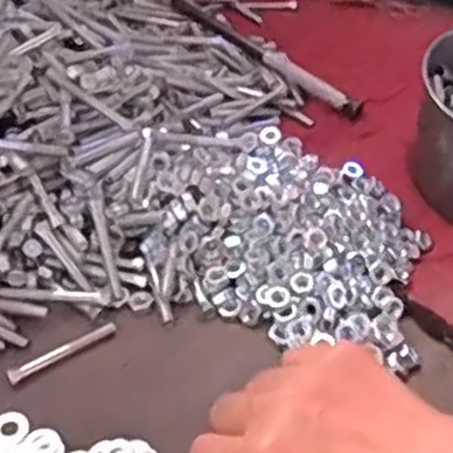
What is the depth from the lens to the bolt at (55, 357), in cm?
39.8
